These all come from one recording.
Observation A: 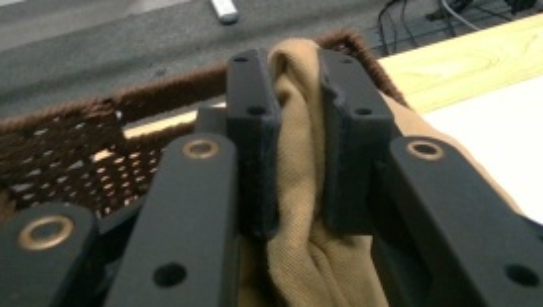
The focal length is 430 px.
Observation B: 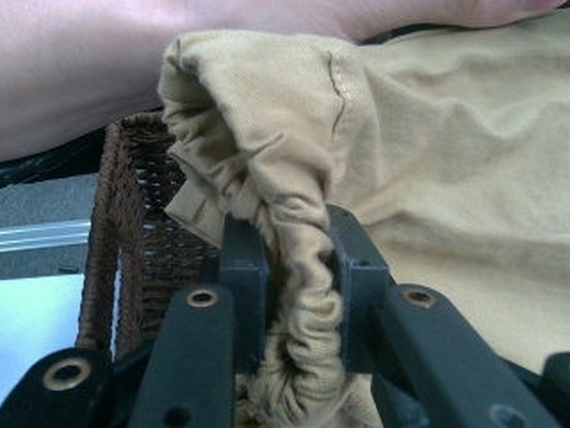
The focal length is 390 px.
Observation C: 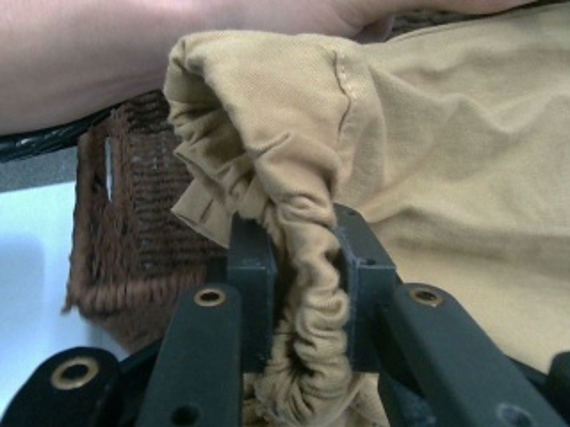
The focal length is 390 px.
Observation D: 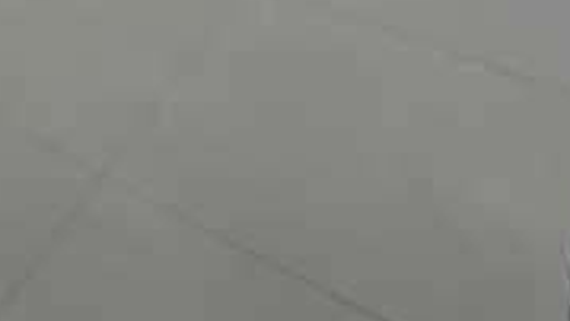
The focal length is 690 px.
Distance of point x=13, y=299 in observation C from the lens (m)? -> 0.283 metres
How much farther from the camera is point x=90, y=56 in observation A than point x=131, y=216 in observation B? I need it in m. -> 1.138 metres
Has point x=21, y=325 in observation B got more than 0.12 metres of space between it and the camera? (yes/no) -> yes
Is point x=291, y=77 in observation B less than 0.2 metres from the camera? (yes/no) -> yes
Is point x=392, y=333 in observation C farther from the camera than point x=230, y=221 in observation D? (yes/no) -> no
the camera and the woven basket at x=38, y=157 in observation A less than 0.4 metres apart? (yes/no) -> yes
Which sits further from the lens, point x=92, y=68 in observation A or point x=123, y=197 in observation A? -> point x=92, y=68 in observation A
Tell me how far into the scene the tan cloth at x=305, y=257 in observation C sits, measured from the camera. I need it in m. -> 0.076 metres
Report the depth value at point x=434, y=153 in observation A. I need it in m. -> 0.081 metres
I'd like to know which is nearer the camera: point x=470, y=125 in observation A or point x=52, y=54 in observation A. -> point x=470, y=125 in observation A
